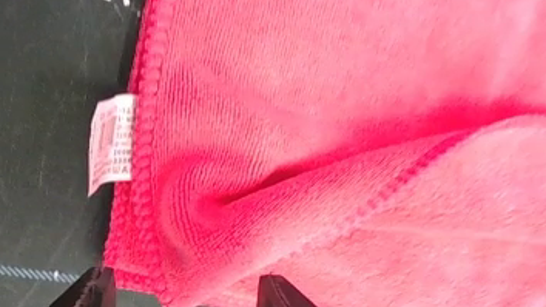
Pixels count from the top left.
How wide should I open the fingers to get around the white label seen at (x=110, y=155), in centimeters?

1.2 cm

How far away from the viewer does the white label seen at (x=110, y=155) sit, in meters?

0.172 m

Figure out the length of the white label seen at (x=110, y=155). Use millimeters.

24 mm

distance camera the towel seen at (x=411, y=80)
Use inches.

7.6 in

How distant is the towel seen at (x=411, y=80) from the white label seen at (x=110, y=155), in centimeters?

9.8 cm

